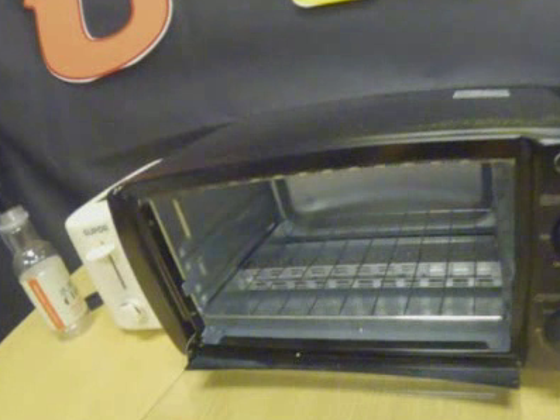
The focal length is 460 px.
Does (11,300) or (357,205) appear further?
(11,300)

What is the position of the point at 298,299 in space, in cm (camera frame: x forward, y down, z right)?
(41.1, 9.4, 1.6)

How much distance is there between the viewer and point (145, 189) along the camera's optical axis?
0.344 metres

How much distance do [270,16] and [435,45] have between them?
244 millimetres

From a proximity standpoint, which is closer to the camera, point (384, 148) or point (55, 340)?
point (384, 148)

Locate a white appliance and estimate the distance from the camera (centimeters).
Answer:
(107,258), 46.2 centimeters

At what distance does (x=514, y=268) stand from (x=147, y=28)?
696 millimetres

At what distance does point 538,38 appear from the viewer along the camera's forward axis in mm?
523

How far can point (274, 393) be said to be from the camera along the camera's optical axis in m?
0.347

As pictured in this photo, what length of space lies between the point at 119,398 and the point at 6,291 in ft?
2.139

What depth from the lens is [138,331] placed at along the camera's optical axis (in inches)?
20.23

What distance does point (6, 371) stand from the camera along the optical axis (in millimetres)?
523

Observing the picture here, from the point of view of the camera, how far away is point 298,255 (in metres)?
0.489

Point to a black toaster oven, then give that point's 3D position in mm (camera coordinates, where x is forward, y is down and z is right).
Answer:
(384,230), at (495, 24, 115)

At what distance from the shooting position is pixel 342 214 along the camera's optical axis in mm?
546

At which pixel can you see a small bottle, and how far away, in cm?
[43,278], 52.0 cm

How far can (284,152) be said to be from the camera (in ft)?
0.982

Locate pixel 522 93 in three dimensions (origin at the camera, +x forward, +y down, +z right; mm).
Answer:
(376, -141, 217)

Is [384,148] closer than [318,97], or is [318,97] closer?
[384,148]

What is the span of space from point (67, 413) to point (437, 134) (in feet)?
1.498
